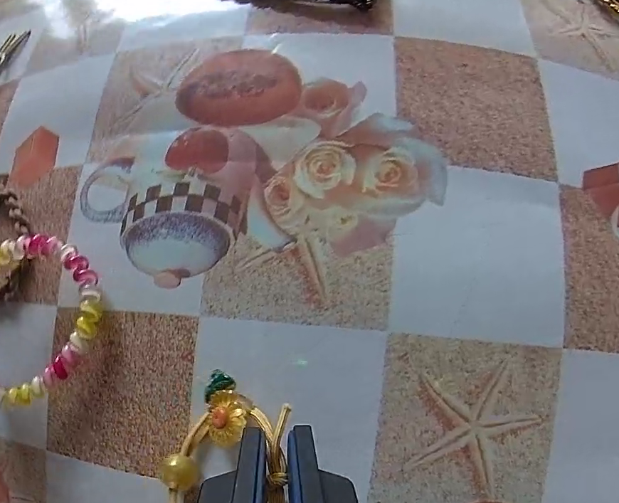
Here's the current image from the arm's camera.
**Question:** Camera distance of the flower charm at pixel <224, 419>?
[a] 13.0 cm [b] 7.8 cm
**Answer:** a

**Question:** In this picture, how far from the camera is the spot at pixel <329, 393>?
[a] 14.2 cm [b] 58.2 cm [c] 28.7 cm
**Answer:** a

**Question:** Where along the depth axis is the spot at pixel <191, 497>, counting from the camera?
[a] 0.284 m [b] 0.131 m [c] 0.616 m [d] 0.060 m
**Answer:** b

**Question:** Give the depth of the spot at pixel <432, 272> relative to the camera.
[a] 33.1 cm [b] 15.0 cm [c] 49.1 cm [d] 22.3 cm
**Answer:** b

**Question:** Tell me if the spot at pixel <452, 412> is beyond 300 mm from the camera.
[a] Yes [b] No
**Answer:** b

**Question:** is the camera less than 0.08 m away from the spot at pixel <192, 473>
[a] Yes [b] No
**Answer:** b

